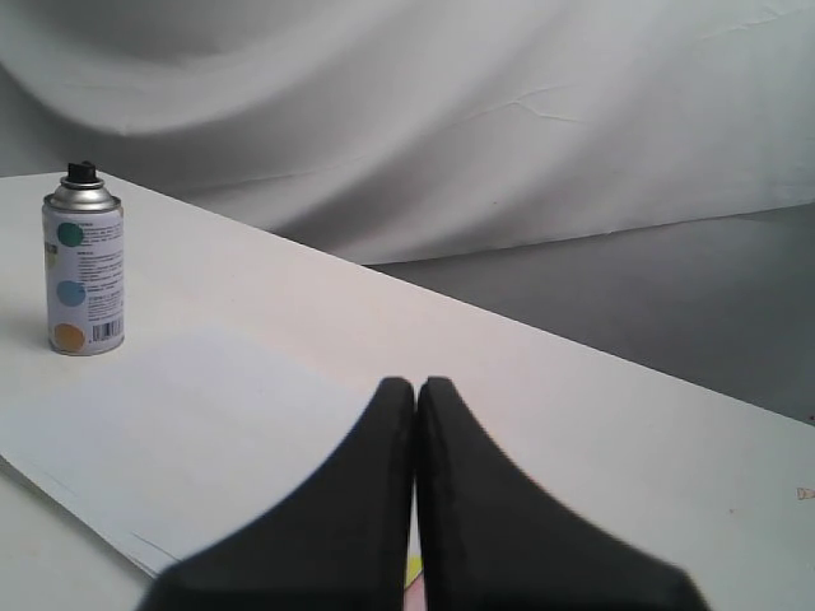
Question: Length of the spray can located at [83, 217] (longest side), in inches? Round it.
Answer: Probably 6 in.

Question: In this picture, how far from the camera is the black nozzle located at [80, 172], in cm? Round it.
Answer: Its depth is about 52 cm.

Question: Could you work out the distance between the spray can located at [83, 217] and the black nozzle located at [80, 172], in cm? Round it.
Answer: I'd say 4 cm.

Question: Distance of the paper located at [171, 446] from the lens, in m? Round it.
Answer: Approximately 0.45 m.

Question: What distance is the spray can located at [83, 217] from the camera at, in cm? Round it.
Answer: It's roughly 51 cm from the lens.

